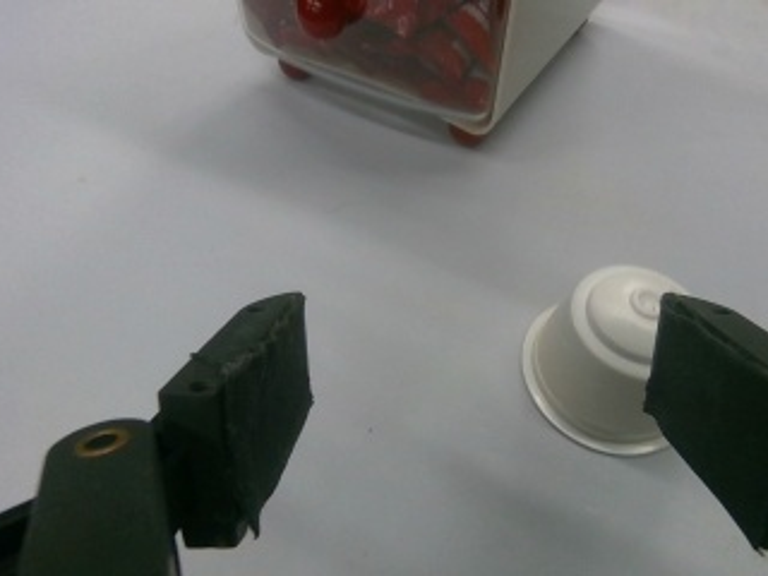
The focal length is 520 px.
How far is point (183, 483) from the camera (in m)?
0.07
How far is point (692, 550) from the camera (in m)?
0.13
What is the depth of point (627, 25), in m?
0.30
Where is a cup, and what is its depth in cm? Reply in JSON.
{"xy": [596, 361], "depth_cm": 13.0}
